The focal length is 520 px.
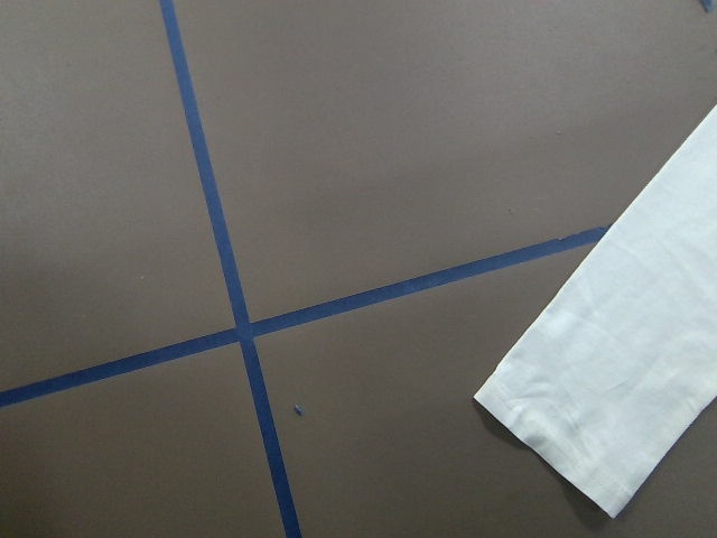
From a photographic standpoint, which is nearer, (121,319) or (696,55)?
(121,319)

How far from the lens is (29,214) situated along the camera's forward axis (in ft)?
1.222

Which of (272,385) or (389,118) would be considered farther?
(389,118)

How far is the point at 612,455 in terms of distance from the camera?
13.57 inches

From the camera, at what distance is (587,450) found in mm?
345

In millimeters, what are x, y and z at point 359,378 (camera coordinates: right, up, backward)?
(0, -72, -355)

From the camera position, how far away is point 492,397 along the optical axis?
0.350 m

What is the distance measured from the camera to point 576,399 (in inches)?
13.80

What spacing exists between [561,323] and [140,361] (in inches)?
11.43

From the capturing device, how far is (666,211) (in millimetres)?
371

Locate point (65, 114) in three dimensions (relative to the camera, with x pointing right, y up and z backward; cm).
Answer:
(-21.7, 11.6, -38.3)

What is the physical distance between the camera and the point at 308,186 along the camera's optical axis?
1.231ft

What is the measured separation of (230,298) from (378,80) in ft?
0.634

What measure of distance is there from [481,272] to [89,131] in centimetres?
30.2

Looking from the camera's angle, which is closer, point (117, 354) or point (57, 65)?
point (117, 354)

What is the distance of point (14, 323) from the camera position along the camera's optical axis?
1.184ft

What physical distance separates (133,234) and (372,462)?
0.751 feet

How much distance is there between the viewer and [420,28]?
1.291 feet

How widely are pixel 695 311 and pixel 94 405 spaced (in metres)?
0.416

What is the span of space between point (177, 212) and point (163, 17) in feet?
0.506

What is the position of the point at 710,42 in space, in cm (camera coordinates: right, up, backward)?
(26.6, 17.4, -39.1)
